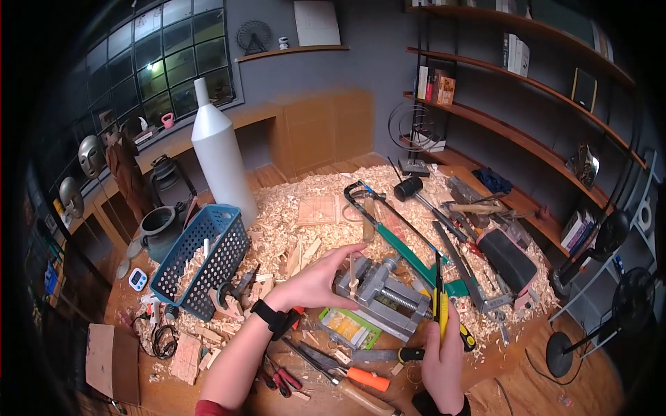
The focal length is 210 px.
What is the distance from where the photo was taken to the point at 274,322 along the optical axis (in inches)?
11.26

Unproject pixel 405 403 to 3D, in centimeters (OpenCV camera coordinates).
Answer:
(10.9, 31.9, 29.0)

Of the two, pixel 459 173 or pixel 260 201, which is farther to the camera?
pixel 459 173

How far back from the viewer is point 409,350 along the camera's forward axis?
14.03 inches

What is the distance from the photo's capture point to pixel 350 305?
0.339 m

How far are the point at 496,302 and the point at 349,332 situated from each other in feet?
1.198

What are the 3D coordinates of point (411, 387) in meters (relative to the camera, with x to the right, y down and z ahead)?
(0.121, 0.295, 0.311)

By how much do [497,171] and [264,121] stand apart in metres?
2.180

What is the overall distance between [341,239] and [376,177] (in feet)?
1.074

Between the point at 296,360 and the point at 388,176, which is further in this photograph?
the point at 388,176

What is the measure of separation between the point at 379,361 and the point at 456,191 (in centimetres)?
56.8

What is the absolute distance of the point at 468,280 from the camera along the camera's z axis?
44.7 cm

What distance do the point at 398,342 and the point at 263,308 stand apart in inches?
10.72

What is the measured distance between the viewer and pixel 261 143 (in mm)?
2061

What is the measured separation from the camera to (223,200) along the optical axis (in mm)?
505

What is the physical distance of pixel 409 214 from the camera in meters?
0.604

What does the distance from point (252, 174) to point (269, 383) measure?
2244 mm

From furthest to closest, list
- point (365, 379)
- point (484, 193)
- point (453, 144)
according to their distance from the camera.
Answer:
point (453, 144), point (484, 193), point (365, 379)

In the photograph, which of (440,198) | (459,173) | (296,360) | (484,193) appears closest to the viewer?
(296,360)

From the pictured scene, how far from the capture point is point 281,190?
28.61 inches

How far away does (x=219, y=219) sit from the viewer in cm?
52.4

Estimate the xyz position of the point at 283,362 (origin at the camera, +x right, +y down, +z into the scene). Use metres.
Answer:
(-0.124, 0.257, 0.350)

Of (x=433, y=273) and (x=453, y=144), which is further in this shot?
(x=453, y=144)
